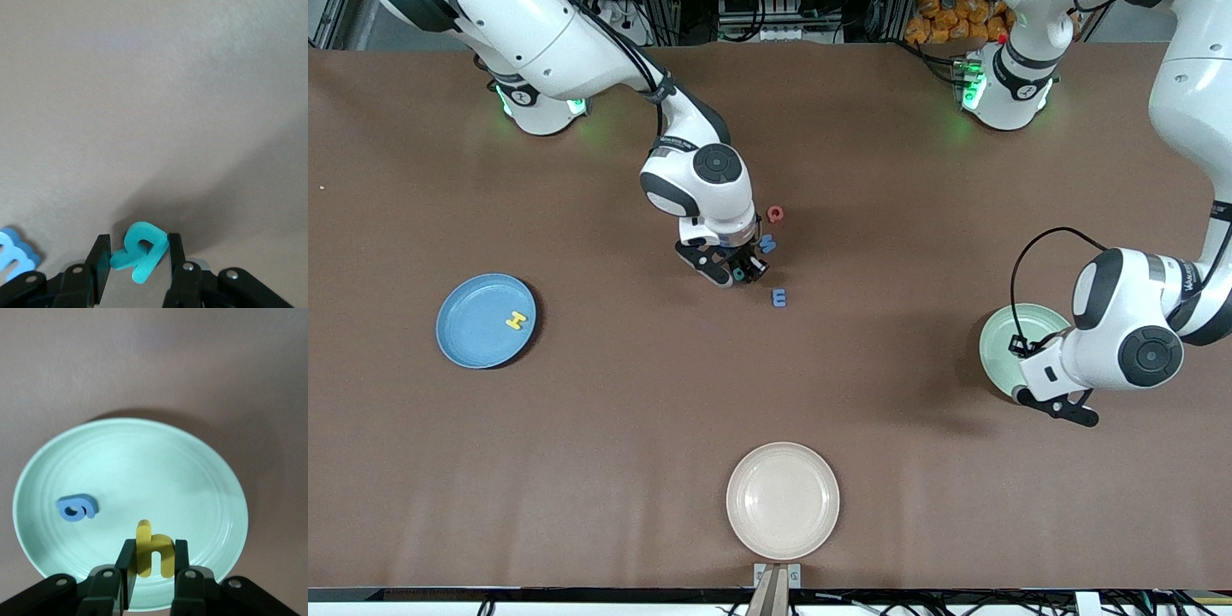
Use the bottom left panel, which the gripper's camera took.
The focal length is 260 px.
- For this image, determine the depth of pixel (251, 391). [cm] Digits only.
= 20.0
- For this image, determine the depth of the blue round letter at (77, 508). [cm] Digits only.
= 23.6
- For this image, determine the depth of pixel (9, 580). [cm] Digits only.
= 29.0
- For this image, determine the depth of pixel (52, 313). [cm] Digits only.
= 18.7
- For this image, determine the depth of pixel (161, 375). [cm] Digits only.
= 19.9
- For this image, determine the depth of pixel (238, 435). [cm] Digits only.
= 21.4
